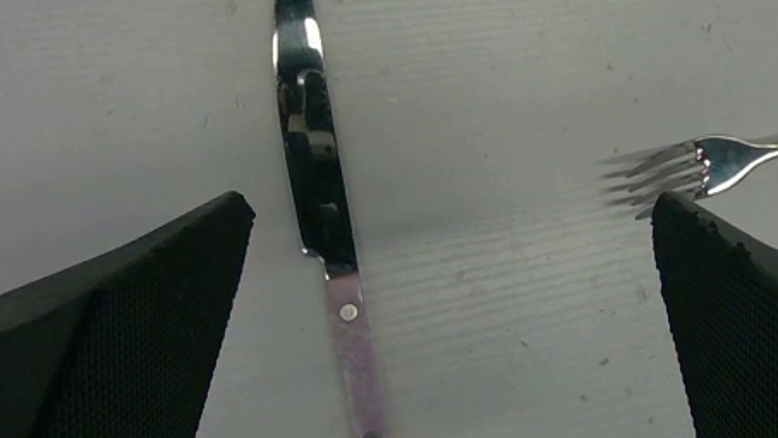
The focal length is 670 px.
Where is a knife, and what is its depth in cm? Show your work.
Location: (309, 139)
Edges: (300, 238), (351, 229)
Size in pixels = sqrt((351 - 300)^2 + (238 - 229)^2) = 52 px
True size: about 1.7 cm
Depth = focal length * true size / size in pixels = 670 * 1.7 / 52 = 21.9 cm
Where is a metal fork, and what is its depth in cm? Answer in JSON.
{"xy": [699, 167], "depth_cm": 25.8}
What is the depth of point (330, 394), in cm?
23.1
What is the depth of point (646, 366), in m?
0.257
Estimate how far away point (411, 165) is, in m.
0.235
